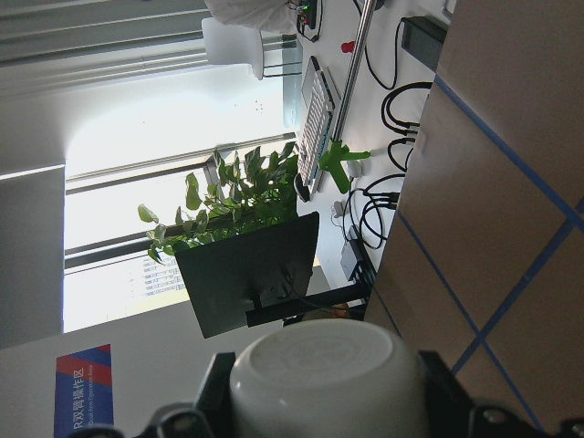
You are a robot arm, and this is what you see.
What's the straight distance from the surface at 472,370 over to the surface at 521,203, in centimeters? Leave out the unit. 28.2
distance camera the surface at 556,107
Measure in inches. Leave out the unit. 14.4
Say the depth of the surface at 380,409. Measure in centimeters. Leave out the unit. 10.8
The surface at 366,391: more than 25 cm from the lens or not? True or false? false
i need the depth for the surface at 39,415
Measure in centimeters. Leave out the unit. 213.2
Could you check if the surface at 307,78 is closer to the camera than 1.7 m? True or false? true
